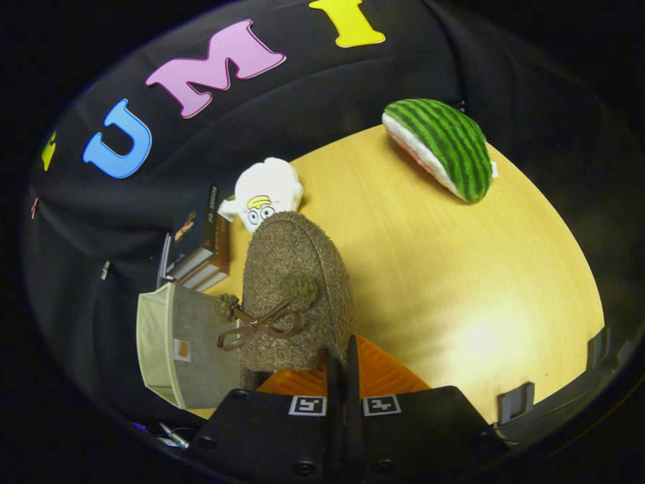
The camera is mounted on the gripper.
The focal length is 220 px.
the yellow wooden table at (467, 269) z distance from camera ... 26.4 cm
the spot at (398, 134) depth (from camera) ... 31.8 cm
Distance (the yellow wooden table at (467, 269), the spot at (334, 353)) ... 25.8 cm
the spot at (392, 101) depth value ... 58.8 cm
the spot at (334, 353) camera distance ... 10.5 cm
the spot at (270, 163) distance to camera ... 47.8 cm
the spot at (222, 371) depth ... 30.4 cm
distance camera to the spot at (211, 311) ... 36.3 cm
